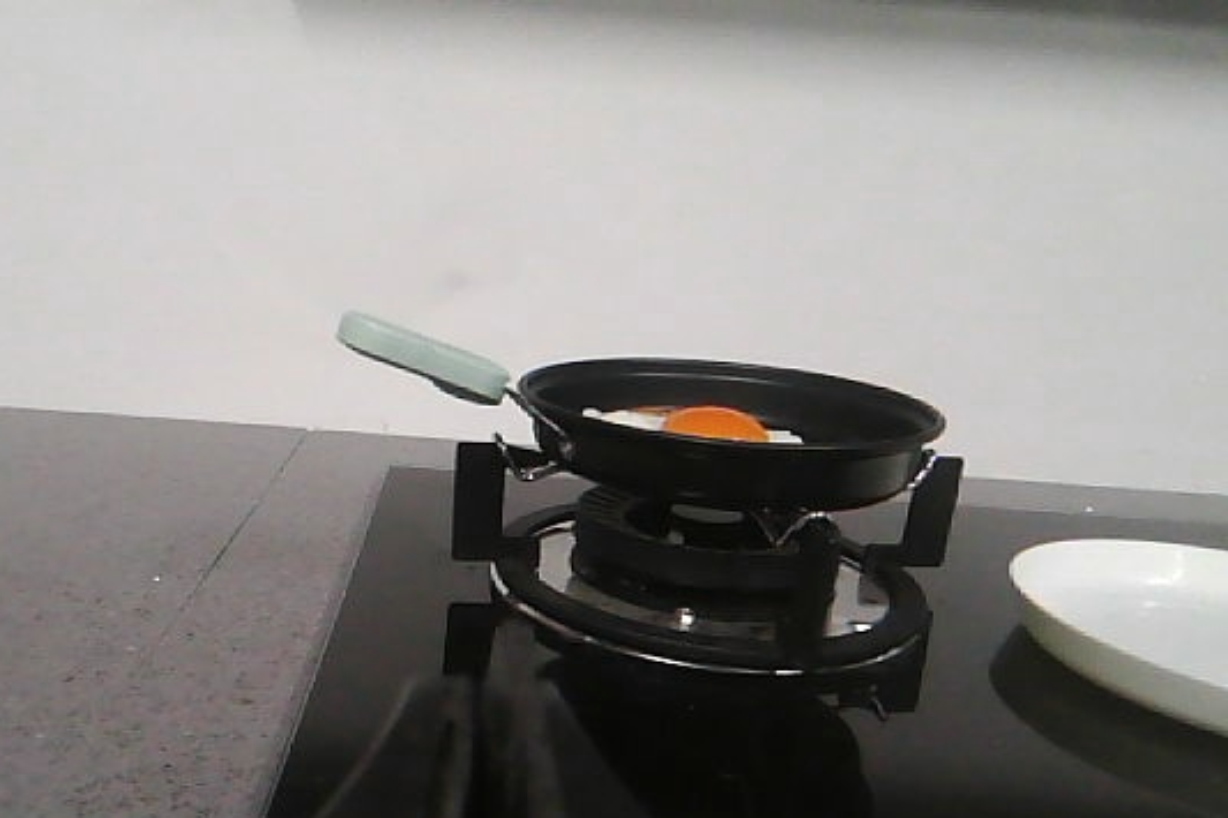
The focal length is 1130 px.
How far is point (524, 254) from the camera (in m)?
0.708
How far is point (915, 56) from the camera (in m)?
0.673
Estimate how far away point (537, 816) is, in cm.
8.9
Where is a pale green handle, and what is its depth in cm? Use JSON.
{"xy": [425, 356], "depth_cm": 39.8}
